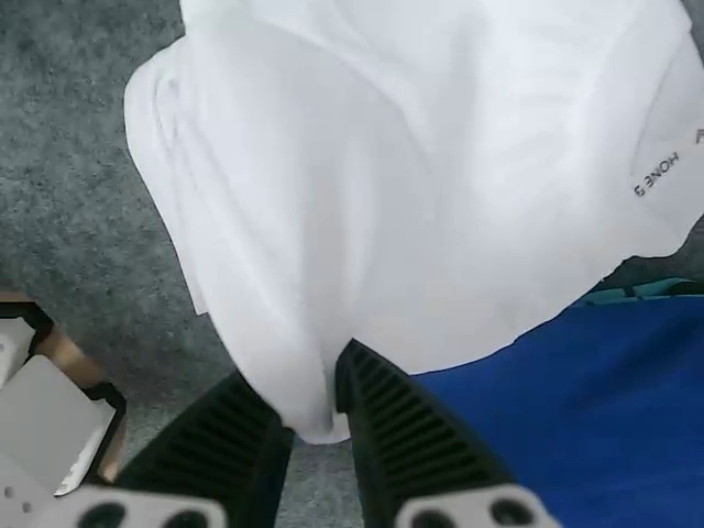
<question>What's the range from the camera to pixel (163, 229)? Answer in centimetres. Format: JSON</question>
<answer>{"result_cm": 21.6}</answer>
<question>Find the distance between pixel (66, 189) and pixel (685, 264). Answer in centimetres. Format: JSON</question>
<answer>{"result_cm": 27.6}</answer>
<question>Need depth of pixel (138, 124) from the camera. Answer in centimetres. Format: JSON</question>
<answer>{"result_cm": 19.3}</answer>
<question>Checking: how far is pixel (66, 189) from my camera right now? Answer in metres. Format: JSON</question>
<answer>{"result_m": 0.208}</answer>
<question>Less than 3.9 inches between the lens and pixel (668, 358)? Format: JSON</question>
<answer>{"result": false}</answer>
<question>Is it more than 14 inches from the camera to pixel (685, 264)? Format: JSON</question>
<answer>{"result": false}</answer>
